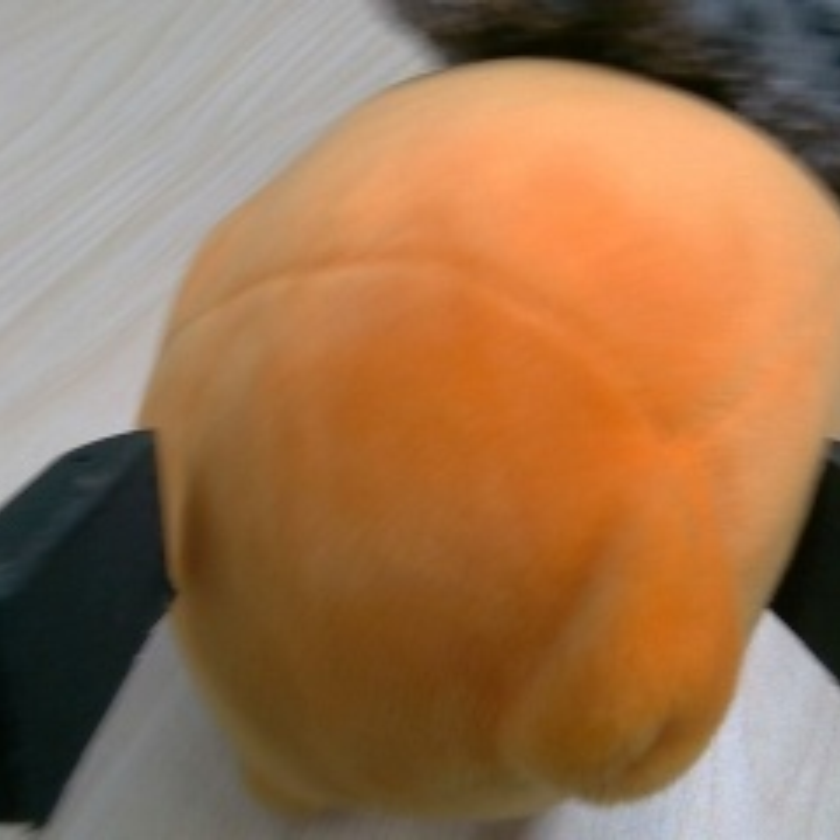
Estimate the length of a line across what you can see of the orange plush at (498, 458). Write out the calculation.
Real size ~ 7.8 cm
Edges: (173, 318), (777, 579)
Size in the image = sqrt((777 - 173)**2 + (579 - 318)**2) = 658 px
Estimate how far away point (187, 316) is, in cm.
9.6
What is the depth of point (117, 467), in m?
0.08
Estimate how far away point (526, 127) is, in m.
0.09
